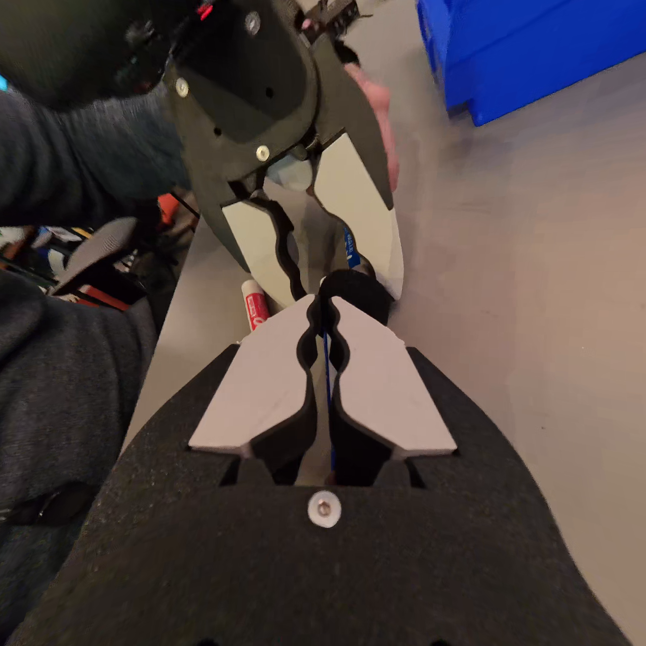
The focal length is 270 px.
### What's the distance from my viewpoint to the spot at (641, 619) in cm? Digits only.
8.5

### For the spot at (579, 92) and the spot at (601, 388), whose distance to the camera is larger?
spot at (579, 92)

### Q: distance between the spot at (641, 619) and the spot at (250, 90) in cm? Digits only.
23.5

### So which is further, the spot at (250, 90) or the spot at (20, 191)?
spot at (20, 191)

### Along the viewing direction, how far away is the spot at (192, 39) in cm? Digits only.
10.8

